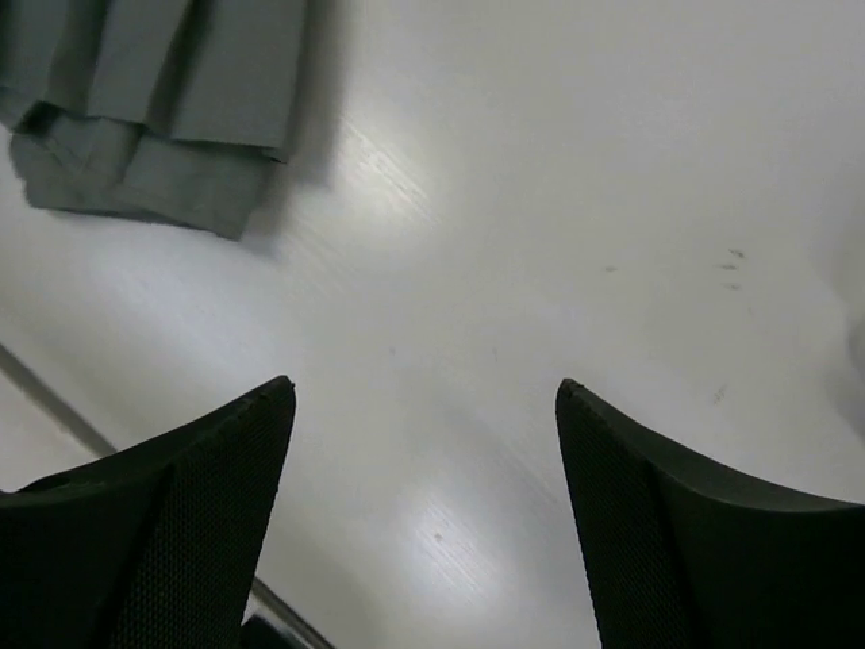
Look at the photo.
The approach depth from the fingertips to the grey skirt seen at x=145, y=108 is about 19 cm.
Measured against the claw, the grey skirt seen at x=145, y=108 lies left.
